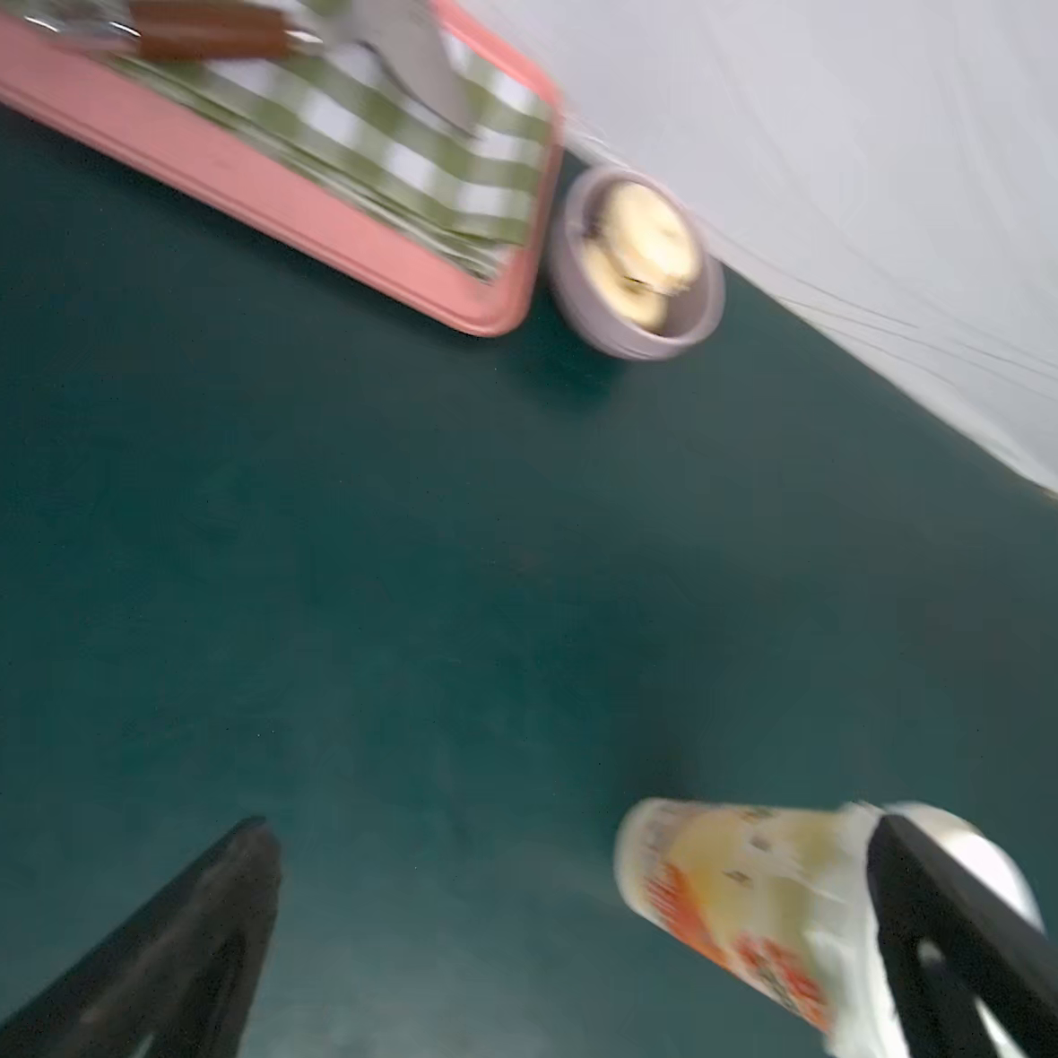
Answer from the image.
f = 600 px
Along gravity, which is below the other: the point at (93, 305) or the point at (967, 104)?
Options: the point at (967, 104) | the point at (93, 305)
the point at (93, 305)

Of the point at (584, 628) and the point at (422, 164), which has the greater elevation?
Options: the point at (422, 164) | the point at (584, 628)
the point at (422, 164)

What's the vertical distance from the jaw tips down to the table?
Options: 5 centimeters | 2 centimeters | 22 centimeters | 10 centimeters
22 centimeters

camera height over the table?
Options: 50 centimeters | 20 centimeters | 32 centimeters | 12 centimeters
32 centimeters

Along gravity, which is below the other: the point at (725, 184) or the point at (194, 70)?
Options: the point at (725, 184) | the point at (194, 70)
the point at (194, 70)

